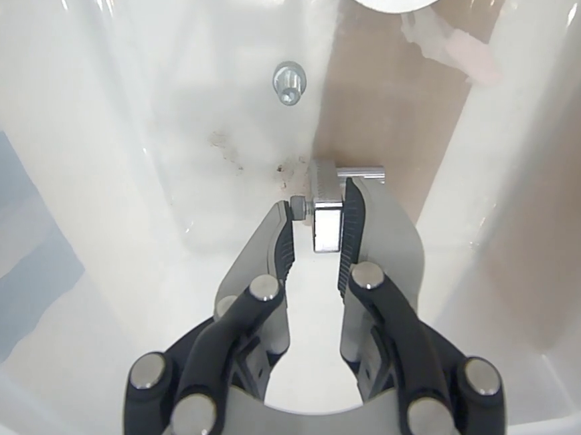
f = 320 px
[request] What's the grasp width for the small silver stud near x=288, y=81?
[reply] 1.3 centimetres.
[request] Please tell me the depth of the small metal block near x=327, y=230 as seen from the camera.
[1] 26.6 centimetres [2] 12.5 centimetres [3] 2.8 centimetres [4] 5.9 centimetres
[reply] [2] 12.5 centimetres
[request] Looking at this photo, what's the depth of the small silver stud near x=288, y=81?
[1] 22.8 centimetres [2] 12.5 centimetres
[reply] [2] 12.5 centimetres
